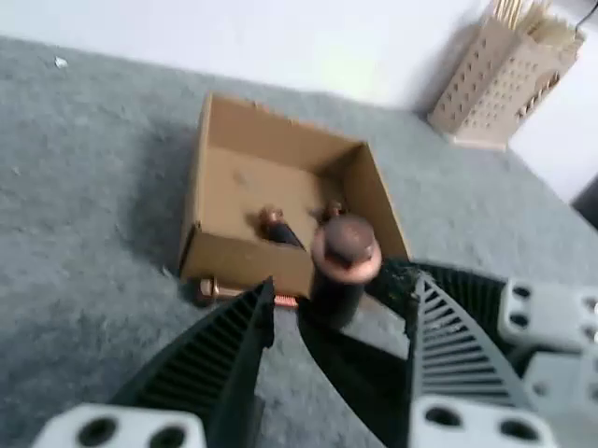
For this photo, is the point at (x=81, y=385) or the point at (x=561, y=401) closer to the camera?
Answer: The point at (x=561, y=401).
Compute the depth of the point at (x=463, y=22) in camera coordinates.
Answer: 22.6 inches.
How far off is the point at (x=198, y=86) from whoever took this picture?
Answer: 17.5 inches.
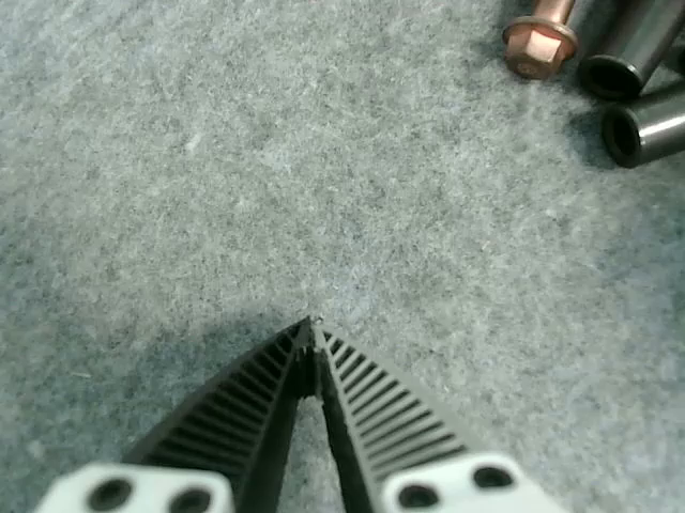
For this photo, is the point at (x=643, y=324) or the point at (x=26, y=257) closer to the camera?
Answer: The point at (x=643, y=324).
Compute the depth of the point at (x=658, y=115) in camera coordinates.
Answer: 4.8 inches.
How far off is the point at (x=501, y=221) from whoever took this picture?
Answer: 5.4 inches.
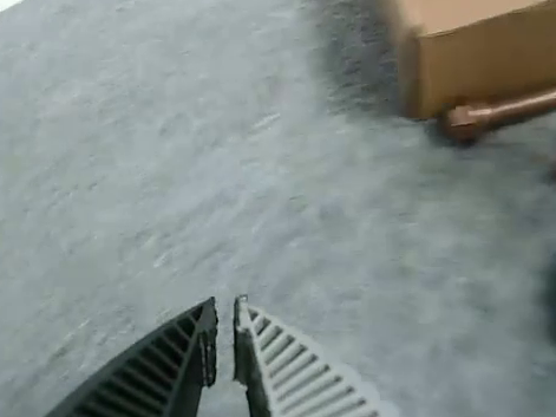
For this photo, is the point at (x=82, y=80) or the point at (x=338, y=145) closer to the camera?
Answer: The point at (x=338, y=145).
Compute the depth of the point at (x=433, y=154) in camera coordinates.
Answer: 9.0 inches.
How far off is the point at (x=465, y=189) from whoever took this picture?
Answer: 8.5 inches.
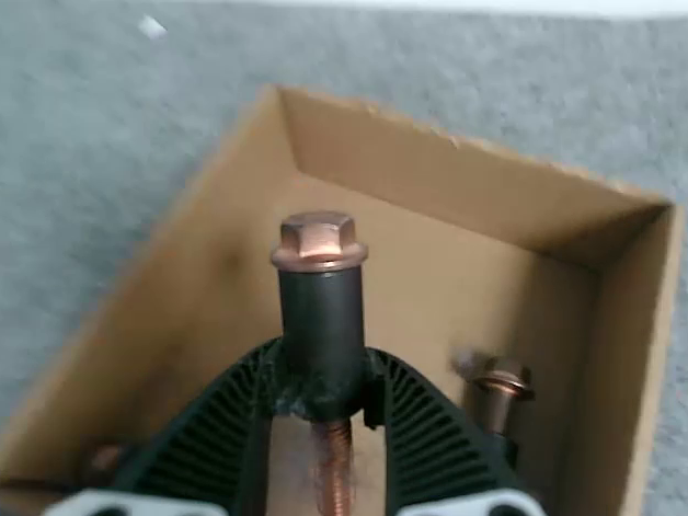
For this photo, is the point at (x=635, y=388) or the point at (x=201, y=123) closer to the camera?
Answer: The point at (x=635, y=388).
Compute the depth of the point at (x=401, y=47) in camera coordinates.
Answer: 11.3 inches.
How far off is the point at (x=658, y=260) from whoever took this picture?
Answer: 6.3 inches.
